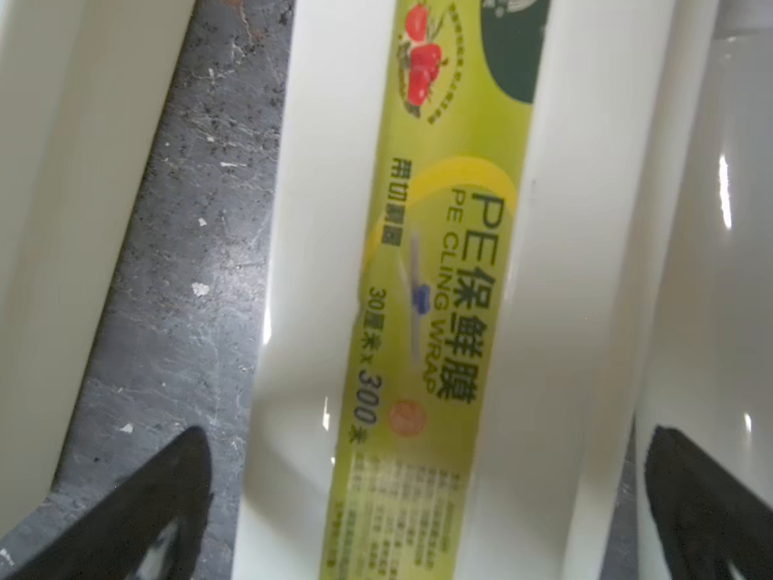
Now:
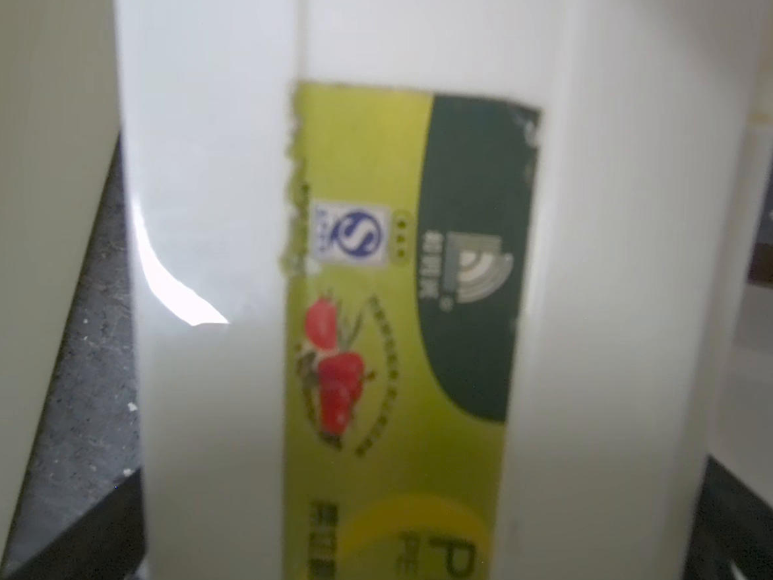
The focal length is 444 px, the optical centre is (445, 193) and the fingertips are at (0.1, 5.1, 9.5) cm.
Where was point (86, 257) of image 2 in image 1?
[171, 86]
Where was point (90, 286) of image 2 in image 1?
[172, 112]
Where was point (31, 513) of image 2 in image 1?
[112, 330]
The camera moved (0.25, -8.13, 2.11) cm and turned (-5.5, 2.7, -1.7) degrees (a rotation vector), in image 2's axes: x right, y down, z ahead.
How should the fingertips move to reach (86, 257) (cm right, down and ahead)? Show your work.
Same point in image 1: (171, 86)
Lens distortion: small
Without the rotation = (171, 86) rotated by (5.5, -2.7, 1.7) degrees = (137, 26)
Disparity in y = 26 - 257 = -231 px
Pixels from centre = 26 - 193 = -167 px
Depth = (focal length * move down - pixels from centre * move ahead) / disparity = (444 * (-8.13) - (-167) * 2.11) / (-231) = (-3609.72 - (-352.37)) / (-231) = -3257.35 / (-231) = 14.1 cm
Right of the camera = (x - centre x) * depth / focal length = (86 - 445) * 14.1 / 444 = -11.4 cm
Down from the camera = (y - centre y) * depth / focal length = (257 - 193) * 14.1 / 444 = 2.0 cm
Offset = (right, down, depth) - fingertips = (-11.4, 2.0, 14.1) - (0.1, 5.1, 9.5) = (-11.5, -3.1, 4.6) cm
Between the fingers? no
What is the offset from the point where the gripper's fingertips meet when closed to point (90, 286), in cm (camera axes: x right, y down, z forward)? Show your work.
Same point in image 1: (172, 112)
Lens distortion: small
Without the rotation = (172, 112) rotated by (5.5, -2.7, 1.7) degrees = (139, 55)
Disparity in y = 55 - 286 = -231 px
Pixels from centre = 55 - 193 = -138 px
Depth = (focal length * move down - pixels from centre * move ahead) / disparity = (444 * (-8.13) - (-138) * 2.11) / (-231) = (-3609.72 - (-291.18)) / (-231) = -3318.54 / (-231) = 14.4 cm
Right of the camera ≈ -11.5 cm
Down from the camera ≈ 2.8 cm
Offset = (right, down, depth) - fingertips = (-11.5, 2.8, 14.4) - (0.1, 5.1, 9.5) = (-11.6, -2.3, 4.9) cm
Between the fingers? no
